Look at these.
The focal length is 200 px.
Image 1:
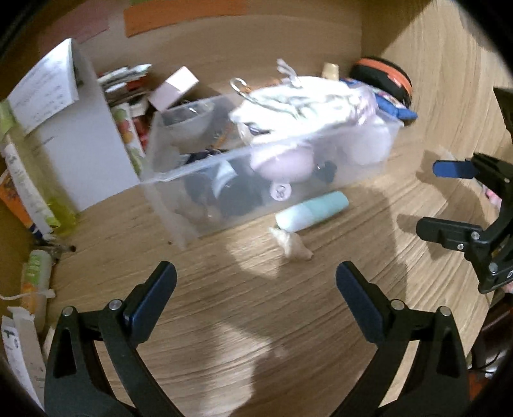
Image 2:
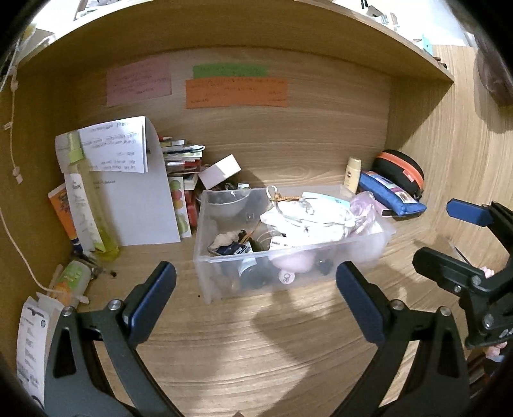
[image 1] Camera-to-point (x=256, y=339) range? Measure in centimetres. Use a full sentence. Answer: In camera coordinates, point (x=256, y=339) has a depth of 10.9 centimetres.
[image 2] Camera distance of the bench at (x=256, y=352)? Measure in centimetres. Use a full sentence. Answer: The image puts the bench at (x=256, y=352) at a depth of 16.0 centimetres.
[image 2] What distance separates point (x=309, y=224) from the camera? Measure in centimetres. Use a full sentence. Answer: The distance from the camera to point (x=309, y=224) comes out to 20.1 centimetres.
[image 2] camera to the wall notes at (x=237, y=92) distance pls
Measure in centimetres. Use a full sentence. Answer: Along the camera's viewing axis, the wall notes at (x=237, y=92) are 34.3 centimetres out.
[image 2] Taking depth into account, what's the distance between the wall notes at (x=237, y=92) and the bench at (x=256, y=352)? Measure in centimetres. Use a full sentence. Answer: The distance of the wall notes at (x=237, y=92) from the bench at (x=256, y=352) is about 41.9 centimetres.
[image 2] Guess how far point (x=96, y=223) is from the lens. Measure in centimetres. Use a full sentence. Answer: Measured from the camera, point (x=96, y=223) is 23.1 centimetres away.
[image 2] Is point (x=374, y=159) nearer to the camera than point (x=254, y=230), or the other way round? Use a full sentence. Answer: Comparing point (x=254, y=230) and point (x=374, y=159), the smaller distance from the camera belongs to point (x=254, y=230).
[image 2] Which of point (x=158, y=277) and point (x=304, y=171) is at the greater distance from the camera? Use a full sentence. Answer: Ranking point (x=158, y=277) and point (x=304, y=171) by depth, the farther comes out as point (x=304, y=171).
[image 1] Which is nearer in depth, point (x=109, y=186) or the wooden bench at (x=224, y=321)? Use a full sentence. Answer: Weighing point (x=109, y=186) against the wooden bench at (x=224, y=321) for camera distance, the nearer is the wooden bench at (x=224, y=321).
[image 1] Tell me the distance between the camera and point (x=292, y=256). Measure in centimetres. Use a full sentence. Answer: Along the camera's viewing axis, point (x=292, y=256) is 14.4 centimetres out.
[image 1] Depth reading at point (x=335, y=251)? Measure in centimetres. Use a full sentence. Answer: The camera is separated from point (x=335, y=251) by 15.0 centimetres.
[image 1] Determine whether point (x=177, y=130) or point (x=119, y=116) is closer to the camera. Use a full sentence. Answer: Checking point (x=177, y=130) against point (x=119, y=116), the one with less depth is point (x=119, y=116).
